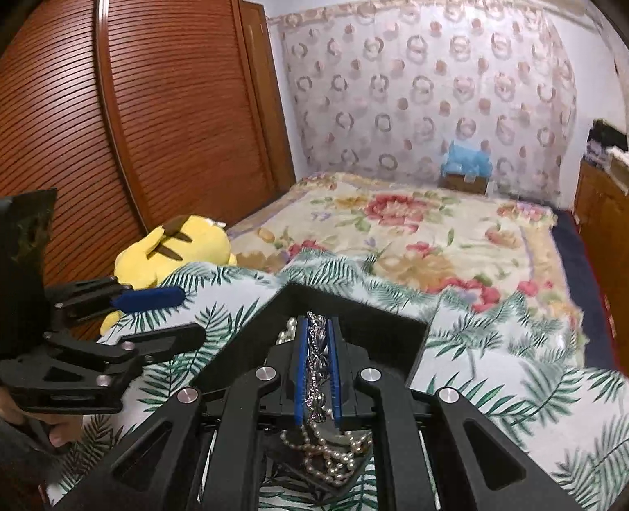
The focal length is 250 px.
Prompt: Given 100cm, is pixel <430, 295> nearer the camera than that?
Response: Yes

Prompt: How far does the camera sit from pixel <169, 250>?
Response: 60.9cm

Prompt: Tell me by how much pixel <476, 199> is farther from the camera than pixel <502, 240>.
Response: 25.2cm

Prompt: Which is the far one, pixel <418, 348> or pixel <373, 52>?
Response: Pixel <373, 52>

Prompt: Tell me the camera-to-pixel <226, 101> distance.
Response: 92.7cm

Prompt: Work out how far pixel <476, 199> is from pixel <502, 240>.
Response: 33.3cm

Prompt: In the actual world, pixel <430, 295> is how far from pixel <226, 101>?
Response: 109.8cm

